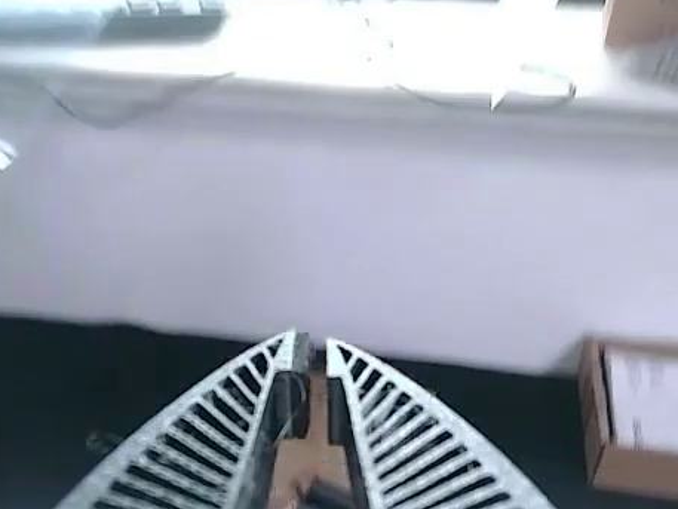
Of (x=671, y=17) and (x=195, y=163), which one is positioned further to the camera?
(x=195, y=163)

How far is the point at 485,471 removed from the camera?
0.309 ft

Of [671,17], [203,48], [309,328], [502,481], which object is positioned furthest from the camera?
[309,328]

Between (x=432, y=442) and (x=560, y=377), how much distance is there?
1.703ft

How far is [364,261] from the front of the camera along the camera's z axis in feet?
1.825

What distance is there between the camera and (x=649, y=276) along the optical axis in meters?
0.520

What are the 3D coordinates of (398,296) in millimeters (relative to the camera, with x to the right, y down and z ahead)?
(51, 36, 572)

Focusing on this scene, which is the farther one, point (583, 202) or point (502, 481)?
point (583, 202)

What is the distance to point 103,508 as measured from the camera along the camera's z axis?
89 mm

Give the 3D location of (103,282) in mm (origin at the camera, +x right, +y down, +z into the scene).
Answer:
(-213, 25, 613)

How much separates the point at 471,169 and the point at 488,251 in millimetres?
77

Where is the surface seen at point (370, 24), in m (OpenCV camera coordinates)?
(0.023, -0.171, 0.497)

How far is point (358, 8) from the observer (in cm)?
52.1

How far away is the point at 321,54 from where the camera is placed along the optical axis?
1.540 ft

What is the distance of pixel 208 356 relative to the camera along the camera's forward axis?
23.96 inches

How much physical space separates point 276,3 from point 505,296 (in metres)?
0.307

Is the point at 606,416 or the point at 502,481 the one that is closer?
the point at 502,481

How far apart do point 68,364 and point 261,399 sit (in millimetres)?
546

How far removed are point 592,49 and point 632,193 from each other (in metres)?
0.107

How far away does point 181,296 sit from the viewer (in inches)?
23.94

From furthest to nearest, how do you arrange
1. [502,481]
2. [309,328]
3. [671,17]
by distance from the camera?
[309,328]
[671,17]
[502,481]

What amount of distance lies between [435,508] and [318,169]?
0.430 metres

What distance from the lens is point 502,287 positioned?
0.549 meters
